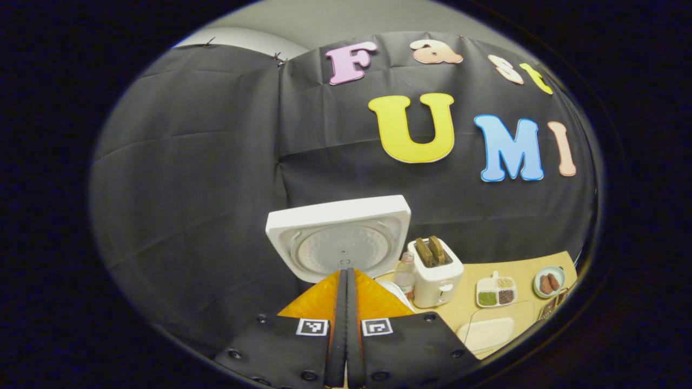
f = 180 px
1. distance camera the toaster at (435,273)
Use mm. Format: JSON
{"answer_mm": 372}
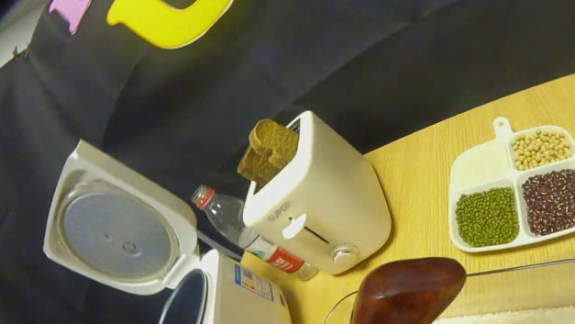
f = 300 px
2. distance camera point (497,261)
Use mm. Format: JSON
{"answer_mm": 208}
